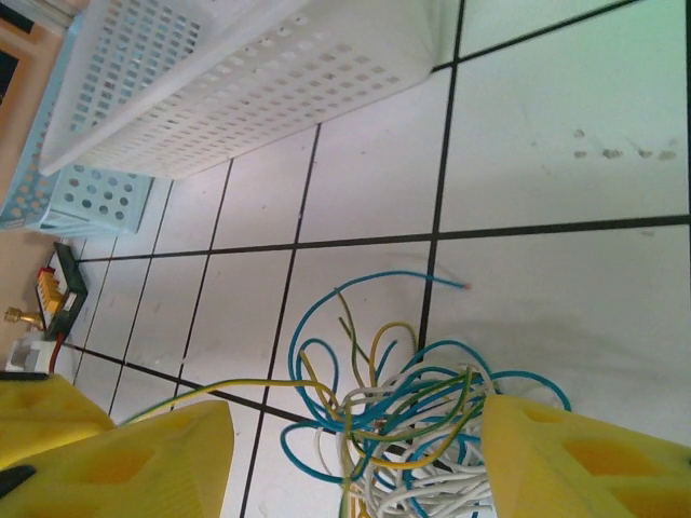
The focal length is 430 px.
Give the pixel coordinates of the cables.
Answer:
(404, 416)

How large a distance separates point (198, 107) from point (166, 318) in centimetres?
18.5

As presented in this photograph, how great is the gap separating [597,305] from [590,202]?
0.136 feet

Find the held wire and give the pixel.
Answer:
(216, 385)

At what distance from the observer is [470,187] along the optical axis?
203mm

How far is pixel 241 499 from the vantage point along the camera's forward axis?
9.53 inches

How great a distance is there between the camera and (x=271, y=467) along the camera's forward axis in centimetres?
23.4

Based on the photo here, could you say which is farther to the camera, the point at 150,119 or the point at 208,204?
the point at 208,204

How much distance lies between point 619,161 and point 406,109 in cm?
11.7

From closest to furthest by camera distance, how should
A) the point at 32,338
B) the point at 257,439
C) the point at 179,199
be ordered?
the point at 257,439
the point at 179,199
the point at 32,338

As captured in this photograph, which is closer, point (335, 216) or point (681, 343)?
point (681, 343)

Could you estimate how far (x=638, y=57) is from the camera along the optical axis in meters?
0.169

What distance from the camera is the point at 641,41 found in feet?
0.558

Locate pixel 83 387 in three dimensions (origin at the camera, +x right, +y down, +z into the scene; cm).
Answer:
(-26.0, 12.4, 42.0)

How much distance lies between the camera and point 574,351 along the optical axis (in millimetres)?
156

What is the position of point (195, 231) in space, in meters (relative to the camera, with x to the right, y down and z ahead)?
(-0.126, -0.027, 0.361)

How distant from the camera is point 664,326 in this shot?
5.54 inches

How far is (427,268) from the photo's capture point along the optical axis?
20.6 centimetres

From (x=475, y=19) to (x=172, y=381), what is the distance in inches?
12.33
